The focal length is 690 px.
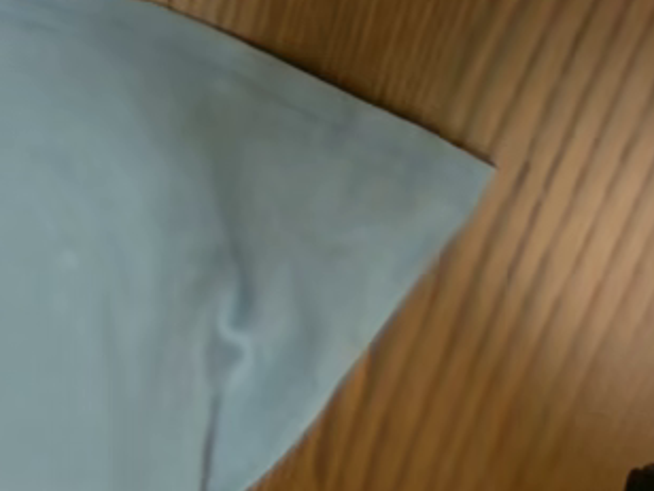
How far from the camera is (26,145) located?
0.652ft

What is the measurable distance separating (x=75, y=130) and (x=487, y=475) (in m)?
0.187

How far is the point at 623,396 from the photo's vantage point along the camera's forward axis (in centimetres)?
24.6

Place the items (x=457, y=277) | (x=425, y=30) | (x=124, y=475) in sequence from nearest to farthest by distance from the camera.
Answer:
(x=425, y=30) → (x=457, y=277) → (x=124, y=475)

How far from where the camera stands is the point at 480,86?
0.201m

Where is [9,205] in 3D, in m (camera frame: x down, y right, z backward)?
(-0.012, -0.097, -0.205)

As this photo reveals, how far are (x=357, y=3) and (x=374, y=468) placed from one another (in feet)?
0.528

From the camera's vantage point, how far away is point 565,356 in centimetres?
23.8

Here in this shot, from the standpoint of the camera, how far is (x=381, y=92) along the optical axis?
20.0 centimetres

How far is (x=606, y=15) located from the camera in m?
0.195

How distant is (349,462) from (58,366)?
0.108m

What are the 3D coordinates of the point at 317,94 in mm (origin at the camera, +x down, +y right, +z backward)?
(-43, -3, -198)

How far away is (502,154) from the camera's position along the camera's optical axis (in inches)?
8.23

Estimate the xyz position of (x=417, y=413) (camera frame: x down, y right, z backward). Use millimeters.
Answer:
(59, 31, -244)

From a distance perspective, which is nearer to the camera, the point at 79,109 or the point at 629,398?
the point at 79,109

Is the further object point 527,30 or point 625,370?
point 625,370

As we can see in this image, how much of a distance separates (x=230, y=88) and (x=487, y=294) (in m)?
0.105

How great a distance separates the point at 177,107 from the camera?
19.7cm

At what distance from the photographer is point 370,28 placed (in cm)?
19.3

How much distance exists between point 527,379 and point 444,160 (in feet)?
0.282

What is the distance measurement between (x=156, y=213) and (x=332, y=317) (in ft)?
0.217

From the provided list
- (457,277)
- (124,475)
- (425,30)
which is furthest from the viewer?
(124,475)

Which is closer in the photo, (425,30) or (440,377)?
(425,30)
